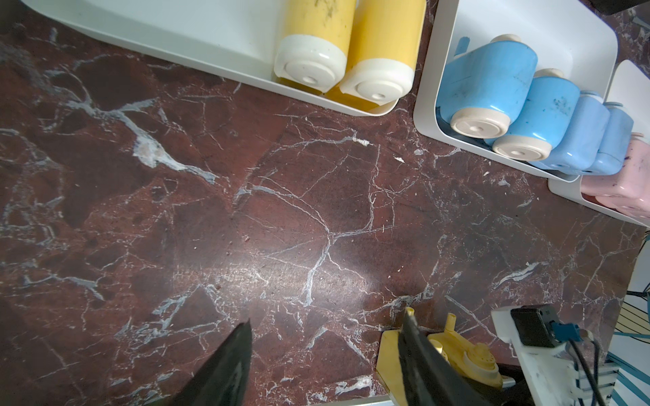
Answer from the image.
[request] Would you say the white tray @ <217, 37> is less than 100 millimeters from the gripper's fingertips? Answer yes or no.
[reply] no
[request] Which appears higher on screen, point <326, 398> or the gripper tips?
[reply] the gripper tips
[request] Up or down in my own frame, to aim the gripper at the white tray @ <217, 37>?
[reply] up
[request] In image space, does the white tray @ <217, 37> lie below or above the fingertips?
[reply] above
